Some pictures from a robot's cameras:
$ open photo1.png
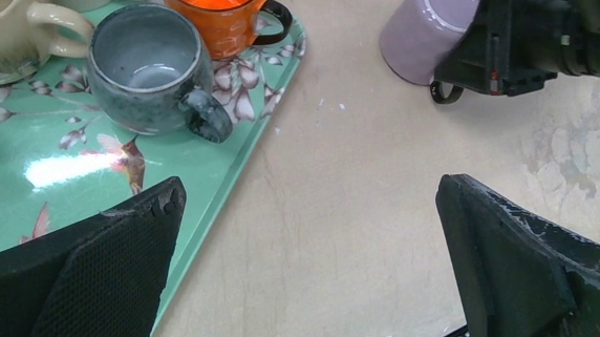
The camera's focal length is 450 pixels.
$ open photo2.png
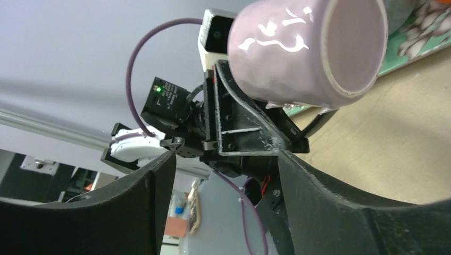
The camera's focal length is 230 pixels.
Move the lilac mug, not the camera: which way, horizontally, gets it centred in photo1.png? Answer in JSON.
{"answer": "left"}
